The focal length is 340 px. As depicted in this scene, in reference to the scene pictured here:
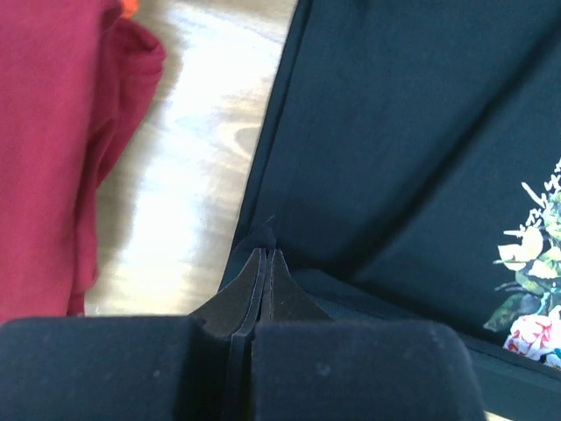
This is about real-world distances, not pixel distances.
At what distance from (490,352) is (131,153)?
0.29m

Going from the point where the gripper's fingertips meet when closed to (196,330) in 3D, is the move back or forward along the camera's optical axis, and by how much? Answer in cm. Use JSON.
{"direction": "back", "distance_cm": 10.9}

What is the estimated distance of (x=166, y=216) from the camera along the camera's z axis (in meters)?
0.22

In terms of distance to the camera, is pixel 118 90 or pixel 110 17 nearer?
pixel 110 17

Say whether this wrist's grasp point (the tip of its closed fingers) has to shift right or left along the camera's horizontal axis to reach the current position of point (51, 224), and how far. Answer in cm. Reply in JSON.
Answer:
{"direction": "left", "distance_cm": 9.7}

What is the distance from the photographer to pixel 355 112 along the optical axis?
0.696ft

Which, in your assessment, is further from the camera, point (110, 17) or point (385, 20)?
point (385, 20)

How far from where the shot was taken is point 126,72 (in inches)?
6.16

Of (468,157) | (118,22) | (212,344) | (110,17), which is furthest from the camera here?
(468,157)

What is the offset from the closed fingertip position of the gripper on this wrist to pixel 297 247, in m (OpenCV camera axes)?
(0.016, 0.004, 0.084)

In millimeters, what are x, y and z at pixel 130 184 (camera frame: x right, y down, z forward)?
(-94, -18, 210)

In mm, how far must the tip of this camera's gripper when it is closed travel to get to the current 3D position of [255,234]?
72

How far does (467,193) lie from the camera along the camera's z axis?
0.771 feet

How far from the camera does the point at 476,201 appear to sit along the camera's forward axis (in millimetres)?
237

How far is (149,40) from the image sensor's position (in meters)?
0.17

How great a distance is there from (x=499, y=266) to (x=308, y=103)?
18.6 cm

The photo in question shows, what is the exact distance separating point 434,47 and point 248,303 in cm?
19.8

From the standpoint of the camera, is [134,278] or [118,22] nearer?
[118,22]

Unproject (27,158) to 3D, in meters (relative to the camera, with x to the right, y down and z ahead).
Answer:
(-0.105, -0.023, 0.140)

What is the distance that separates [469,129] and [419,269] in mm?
102

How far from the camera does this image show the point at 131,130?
184 mm

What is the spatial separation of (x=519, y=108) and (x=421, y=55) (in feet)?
0.26

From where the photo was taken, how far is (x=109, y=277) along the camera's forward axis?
0.743ft

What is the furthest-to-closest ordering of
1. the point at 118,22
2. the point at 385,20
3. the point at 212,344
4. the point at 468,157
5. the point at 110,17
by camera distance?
the point at 468,157 → the point at 385,20 → the point at 118,22 → the point at 110,17 → the point at 212,344

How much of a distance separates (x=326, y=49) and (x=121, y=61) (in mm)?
112

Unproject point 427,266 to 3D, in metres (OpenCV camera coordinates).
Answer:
(0.105, 0.037, 0.247)

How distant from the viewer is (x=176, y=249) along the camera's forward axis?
8.89 inches
